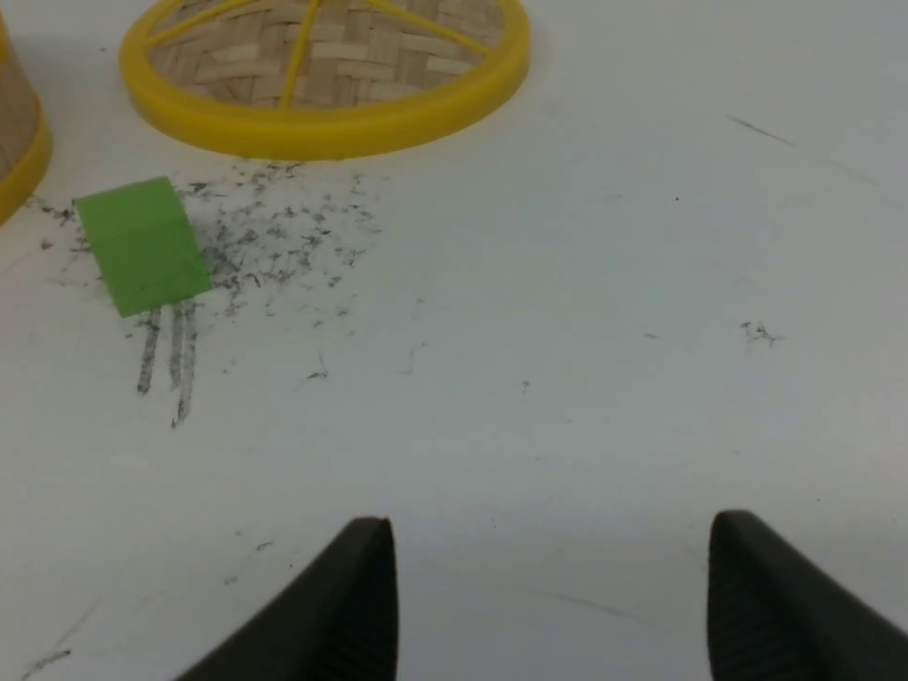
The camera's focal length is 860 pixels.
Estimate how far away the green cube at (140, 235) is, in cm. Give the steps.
Actual size: about 4.6 cm
Edges: (122, 187), (167, 304)
Size in pixels = sqrt((167 - 122)^2 + (304 - 187)^2) = 125 px
Depth = focal length * actual size / size in pixels = 860 * 4.6 / 125 = 31.6 cm
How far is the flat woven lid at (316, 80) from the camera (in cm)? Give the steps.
Actual size: about 20.3 cm
Edges: (124, 80), (524, 80)
Size in pixels = 524 - 124 = 400 px
Depth = focal length * actual size / size in pixels = 860 * 20.3 / 400 = 43.6 cm
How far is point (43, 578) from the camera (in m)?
0.245
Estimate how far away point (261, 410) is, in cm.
29.1
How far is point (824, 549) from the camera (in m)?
0.249
